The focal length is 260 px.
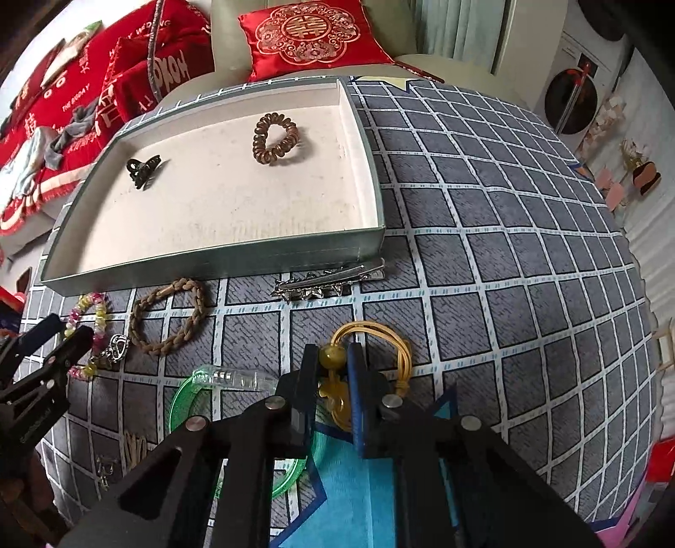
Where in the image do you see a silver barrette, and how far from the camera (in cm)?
(329, 283), 14.3 cm

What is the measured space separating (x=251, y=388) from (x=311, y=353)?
4.4 cm

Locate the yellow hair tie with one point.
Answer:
(380, 333)

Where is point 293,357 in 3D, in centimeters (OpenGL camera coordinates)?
(-1.9, -3.6, -12.9)

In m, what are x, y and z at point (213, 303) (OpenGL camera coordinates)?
(-0.070, -0.009, -0.143)

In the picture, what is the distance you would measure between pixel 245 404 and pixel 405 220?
0.15 m

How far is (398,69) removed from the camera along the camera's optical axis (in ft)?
1.59

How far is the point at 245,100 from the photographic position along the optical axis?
8.42 inches

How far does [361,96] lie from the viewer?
24.7cm

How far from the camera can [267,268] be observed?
14.1 cm

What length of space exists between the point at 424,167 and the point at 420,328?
135 millimetres

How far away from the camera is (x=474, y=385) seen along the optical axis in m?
0.12

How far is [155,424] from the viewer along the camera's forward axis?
11.2 centimetres

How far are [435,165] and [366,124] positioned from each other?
3.23 inches

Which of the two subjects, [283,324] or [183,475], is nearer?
[183,475]

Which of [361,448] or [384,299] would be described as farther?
[384,299]

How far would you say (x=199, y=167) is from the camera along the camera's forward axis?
0.19 meters

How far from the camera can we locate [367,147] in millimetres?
148

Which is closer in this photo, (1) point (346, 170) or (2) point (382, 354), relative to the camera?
(2) point (382, 354)

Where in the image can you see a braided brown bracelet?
(169, 321)
